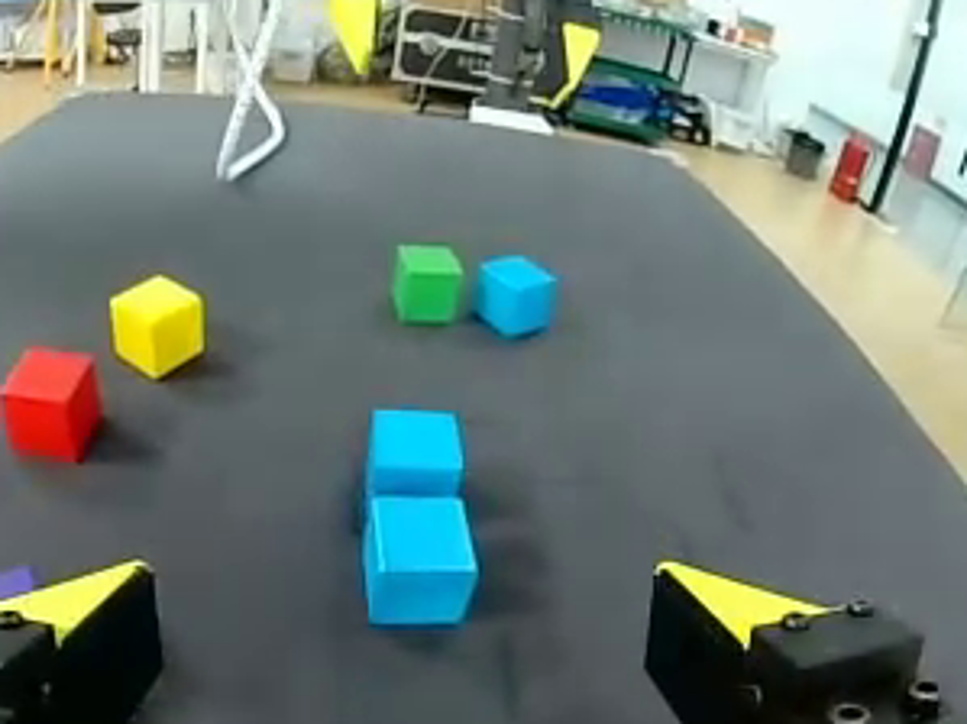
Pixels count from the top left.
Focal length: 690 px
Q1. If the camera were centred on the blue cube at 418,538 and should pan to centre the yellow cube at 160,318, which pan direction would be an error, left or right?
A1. right

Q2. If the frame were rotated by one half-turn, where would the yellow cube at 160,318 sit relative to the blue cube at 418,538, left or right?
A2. right

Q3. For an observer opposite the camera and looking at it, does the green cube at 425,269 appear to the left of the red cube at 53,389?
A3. yes

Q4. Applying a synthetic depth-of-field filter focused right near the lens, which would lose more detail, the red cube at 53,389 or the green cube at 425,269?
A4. the green cube

